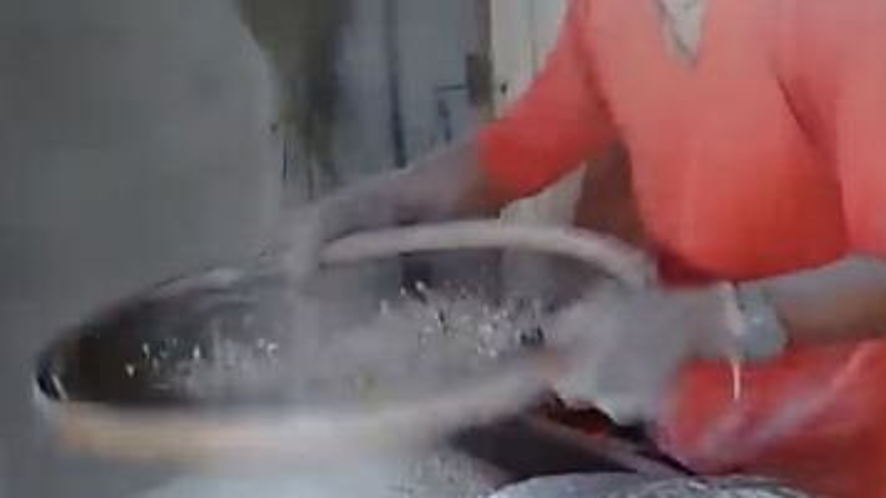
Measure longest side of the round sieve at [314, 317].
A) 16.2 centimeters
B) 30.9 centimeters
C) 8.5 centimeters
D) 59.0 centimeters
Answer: D) 59.0 centimeters
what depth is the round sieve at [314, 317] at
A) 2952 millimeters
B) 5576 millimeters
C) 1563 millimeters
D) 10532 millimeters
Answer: A) 2952 millimeters
